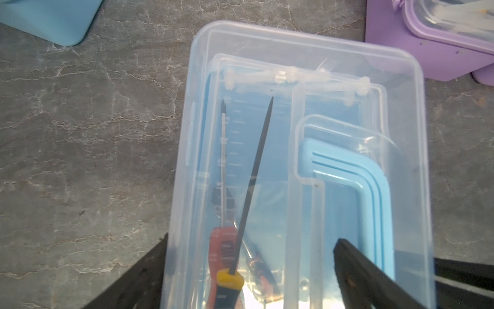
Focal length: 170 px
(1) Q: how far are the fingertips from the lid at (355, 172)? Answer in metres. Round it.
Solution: Estimated at 0.07 m.
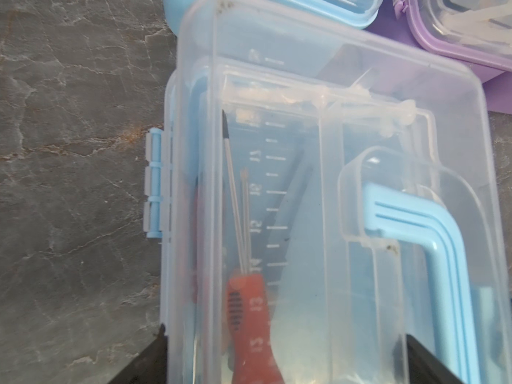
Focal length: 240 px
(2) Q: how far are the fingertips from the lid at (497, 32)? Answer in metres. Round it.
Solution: Estimated at 0.29 m.
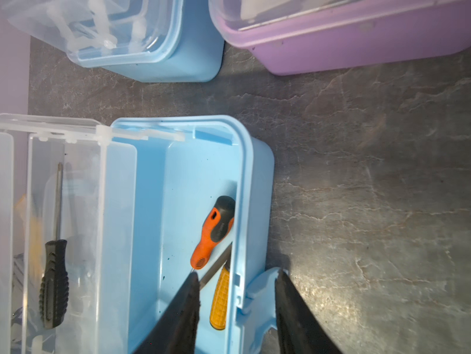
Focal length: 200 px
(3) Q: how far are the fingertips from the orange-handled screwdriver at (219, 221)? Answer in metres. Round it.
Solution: Estimated at 0.08 m.
